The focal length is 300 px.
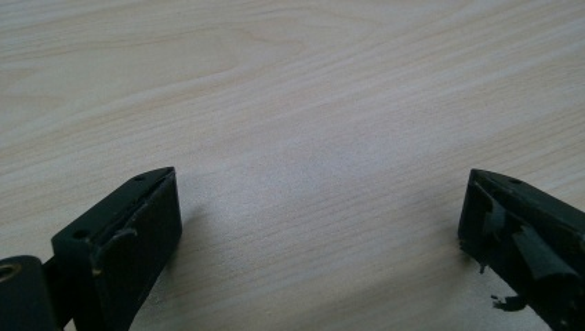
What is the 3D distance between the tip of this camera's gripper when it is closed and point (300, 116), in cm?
2.8

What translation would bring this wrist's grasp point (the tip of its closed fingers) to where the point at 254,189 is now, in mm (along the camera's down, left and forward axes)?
(1, 23, -8)

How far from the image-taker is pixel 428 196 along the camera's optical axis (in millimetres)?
104

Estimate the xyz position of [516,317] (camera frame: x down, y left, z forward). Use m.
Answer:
(0.041, -0.061, 0.080)

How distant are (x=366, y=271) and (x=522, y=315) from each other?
0.04 metres

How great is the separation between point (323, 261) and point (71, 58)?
0.14 metres

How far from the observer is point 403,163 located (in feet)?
0.36

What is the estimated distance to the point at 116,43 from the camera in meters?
0.14

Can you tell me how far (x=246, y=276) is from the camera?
93mm

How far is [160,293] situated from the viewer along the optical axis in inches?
3.58

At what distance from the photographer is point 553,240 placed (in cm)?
6.0

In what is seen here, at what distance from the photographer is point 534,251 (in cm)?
6.2

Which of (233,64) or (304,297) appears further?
(233,64)

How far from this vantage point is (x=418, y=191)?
105mm

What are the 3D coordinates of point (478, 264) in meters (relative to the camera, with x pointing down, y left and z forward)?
(0.030, -0.057, 0.092)

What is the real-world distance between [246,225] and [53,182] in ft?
0.24

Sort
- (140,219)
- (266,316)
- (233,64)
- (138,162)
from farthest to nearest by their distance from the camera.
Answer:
(233,64) > (138,162) > (266,316) > (140,219)

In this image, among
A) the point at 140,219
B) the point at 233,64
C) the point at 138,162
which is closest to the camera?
the point at 140,219

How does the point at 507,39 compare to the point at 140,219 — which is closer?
the point at 140,219

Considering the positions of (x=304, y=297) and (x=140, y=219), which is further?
(x=304, y=297)

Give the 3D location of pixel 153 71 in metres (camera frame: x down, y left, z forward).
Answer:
(-0.042, 0.061, 0.130)

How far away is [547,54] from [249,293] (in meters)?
0.16

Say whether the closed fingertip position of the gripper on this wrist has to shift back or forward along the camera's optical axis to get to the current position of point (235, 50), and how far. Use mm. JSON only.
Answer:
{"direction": "forward", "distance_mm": 22}

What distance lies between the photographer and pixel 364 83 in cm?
12.6

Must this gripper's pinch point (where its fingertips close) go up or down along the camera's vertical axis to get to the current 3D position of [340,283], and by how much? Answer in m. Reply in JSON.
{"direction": "down", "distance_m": 0.029}

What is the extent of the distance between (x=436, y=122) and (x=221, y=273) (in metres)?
0.10

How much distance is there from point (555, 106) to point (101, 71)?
7.54 inches
